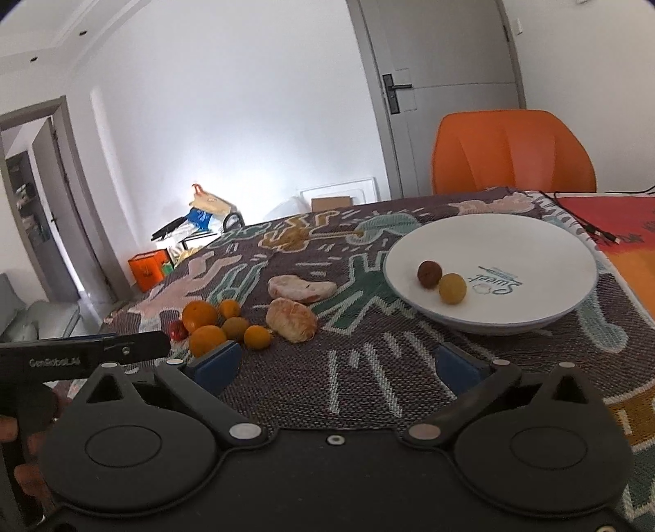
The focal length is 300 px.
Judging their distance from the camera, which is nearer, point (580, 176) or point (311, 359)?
point (311, 359)

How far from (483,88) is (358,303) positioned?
1648 mm

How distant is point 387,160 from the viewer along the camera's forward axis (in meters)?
1.64

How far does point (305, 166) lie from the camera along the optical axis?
1767 millimetres

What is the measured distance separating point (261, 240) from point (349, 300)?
279 mm

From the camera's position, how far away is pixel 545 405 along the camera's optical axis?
0.06m

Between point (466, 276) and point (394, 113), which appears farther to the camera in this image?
point (394, 113)

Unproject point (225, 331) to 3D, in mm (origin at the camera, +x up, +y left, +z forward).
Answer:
(-60, 108, 282)

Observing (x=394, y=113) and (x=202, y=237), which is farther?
(x=202, y=237)

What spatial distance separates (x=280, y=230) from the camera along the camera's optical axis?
0.56 m

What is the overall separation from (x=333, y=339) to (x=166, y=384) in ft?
0.66

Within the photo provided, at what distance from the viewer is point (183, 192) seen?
6.635 feet

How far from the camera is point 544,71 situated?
94.3 centimetres

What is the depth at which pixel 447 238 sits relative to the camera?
1.076 feet

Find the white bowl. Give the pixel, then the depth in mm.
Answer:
(491,246), 311 mm

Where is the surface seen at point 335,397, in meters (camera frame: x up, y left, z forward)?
(-0.091, 0.000, 0.205)

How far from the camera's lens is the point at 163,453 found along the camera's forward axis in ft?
0.14

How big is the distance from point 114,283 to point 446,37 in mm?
3245
